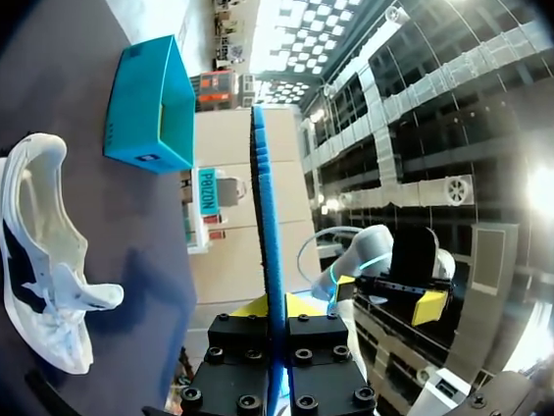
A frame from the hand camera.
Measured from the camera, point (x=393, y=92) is 395 cm away.
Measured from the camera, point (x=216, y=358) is 6 cm away.
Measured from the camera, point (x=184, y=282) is 84 cm away.
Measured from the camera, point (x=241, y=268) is 218 cm away.
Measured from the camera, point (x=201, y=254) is 214 cm away.
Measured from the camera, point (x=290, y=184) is 253 cm away.
